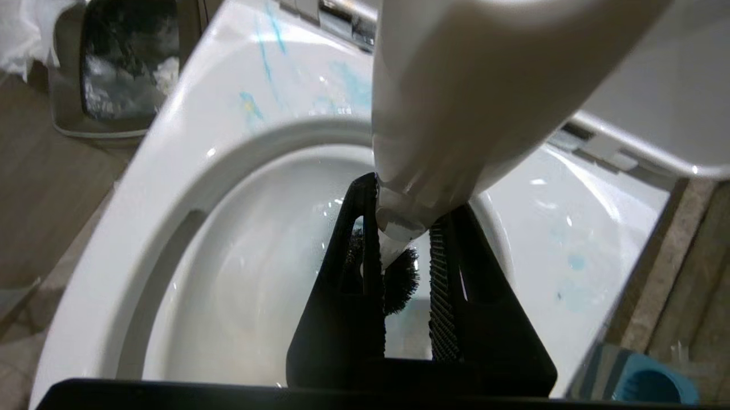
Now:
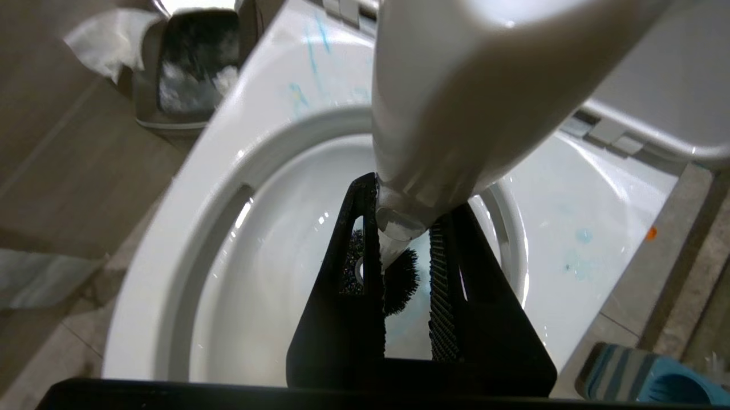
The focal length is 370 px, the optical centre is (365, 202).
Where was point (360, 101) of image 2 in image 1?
[324, 111]
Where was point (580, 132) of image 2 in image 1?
[570, 146]
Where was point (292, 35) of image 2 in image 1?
[239, 31]
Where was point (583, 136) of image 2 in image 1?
[573, 151]
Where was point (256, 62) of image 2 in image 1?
[199, 65]
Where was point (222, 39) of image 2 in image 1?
[159, 26]
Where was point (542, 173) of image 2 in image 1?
[531, 192]
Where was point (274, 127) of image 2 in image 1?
[223, 145]
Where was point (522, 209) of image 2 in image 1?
[510, 234]
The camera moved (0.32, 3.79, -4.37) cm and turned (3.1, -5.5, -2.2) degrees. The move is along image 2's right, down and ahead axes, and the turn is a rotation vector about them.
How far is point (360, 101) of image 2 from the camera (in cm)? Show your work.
Match in image 1: (324, 111)
Lens distortion: small
Without the rotation = (324, 111) rotated by (-3.1, 5.5, 2.2) degrees = (363, 132)
Disparity in y = 132 - 101 = 31 px
Pixels from centre = 132 - 202 = -70 px
Depth = (focal length * move down - pixels from centre * move ahead) / disparity = (370 * 3.79 - (-70) * (-4.37)) / 31 = (1402.3 - 305.9) / 31 = 1096.4 / 31 = 35.4 cm
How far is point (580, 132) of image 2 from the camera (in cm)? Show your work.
Match in image 1: (570, 146)
Lens distortion: small
Without the rotation = (570, 146) rotated by (-3.1, 5.5, 2.2) degrees = (619, 173)
Disparity in y = 173 - 132 = 41 px
Pixels from centre = 173 - 202 = -29 px
Depth = (focal length * move down - pixels from centre * move ahead) / disparity = (370 * 3.79 - (-29) * (-4.37)) / 41 = (1402.3 - 126.73) / 41 = 1275.57 / 41 = 31.1 cm
